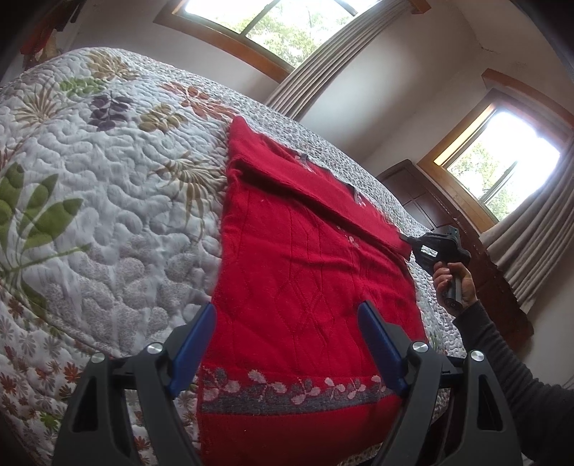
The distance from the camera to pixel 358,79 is 5.1 feet.
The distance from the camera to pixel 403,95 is 5.6 feet.
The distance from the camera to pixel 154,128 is 0.6 feet.
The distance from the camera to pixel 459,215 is 4.1 feet.
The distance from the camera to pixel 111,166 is 0.5 feet.
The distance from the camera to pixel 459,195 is 4.3 feet.
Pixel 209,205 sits 0.7 feet from the camera.
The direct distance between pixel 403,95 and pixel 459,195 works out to 4.2 feet.
